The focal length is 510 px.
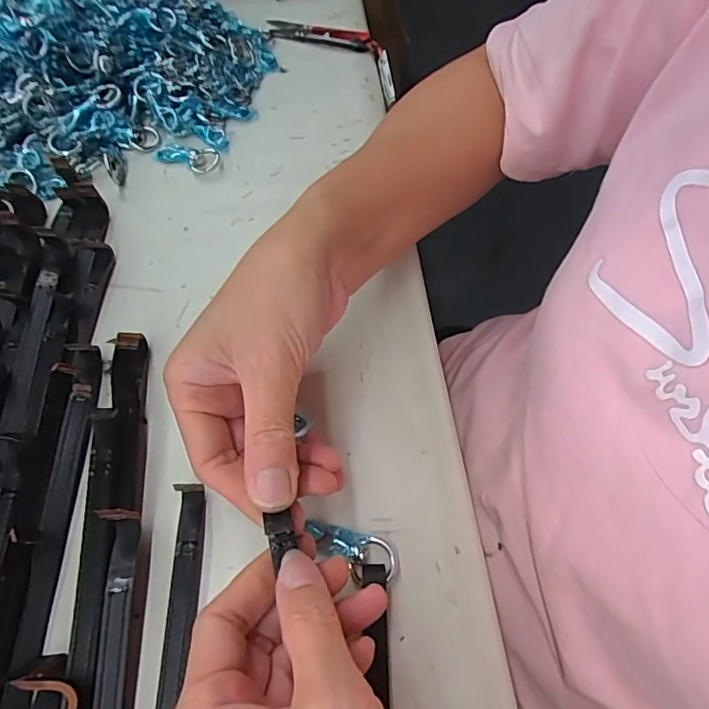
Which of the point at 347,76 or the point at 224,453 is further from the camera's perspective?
the point at 347,76

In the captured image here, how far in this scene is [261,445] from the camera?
0.200 metres

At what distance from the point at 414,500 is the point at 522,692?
0.158m

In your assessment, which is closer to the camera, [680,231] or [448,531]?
[680,231]

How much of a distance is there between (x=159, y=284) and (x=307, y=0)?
1.118 ft

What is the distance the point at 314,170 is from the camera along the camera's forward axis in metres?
0.372

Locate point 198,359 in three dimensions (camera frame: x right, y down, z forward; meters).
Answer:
(-0.067, 0.002, 0.217)

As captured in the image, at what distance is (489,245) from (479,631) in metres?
0.313

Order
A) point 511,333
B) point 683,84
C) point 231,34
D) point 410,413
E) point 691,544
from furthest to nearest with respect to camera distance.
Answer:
point 231,34 → point 511,333 → point 410,413 → point 683,84 → point 691,544

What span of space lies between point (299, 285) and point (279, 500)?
3.47 inches

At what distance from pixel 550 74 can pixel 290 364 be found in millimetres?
221

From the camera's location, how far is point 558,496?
9.80 inches

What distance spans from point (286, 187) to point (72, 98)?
177mm

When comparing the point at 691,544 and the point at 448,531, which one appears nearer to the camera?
the point at 691,544

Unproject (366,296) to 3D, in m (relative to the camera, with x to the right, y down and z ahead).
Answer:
(0.007, -0.035, 0.306)

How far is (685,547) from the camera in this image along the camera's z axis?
189 millimetres

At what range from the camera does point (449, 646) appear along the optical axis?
0.223 m

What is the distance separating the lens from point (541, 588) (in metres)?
0.273

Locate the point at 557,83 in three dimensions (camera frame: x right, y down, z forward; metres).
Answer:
(0.111, -0.149, 0.278)

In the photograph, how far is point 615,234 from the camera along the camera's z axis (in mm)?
228

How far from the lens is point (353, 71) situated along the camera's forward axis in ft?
1.376

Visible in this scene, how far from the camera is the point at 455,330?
1.665 ft

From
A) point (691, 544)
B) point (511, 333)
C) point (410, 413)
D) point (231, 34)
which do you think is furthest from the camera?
point (231, 34)
